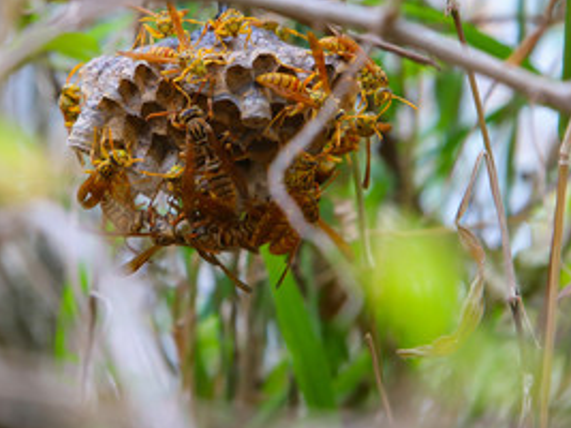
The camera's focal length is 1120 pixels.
**Question:** Would you mind estimating how wide the dry grass blade at [471, 294] is? Reply in plain English.
**Answer:** About 0.6 cm.

**Question:** Quick one: depth of the dry grass blade at [471, 294]? Reply in plain English.
**Answer:** 40.0 cm, roughly.

